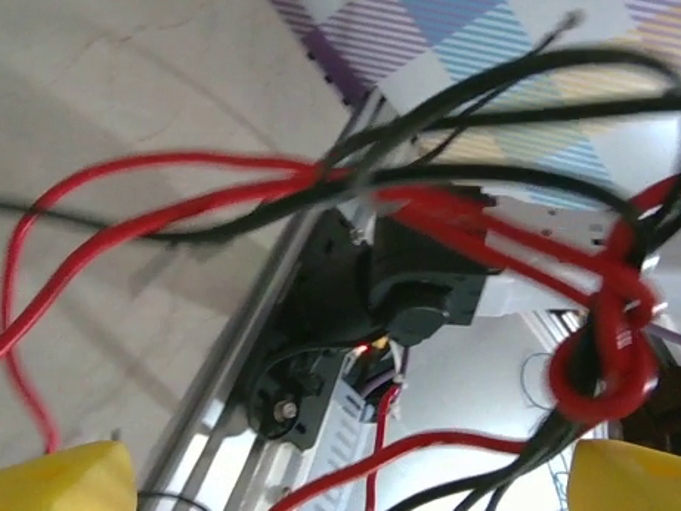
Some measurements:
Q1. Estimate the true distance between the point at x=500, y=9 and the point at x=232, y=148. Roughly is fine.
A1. 31 centimeters

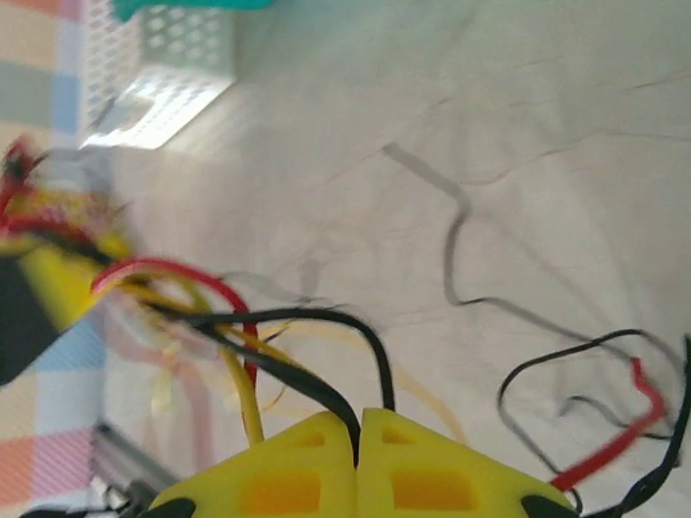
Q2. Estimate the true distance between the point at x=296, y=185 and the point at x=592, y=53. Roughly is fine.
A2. 21 centimeters

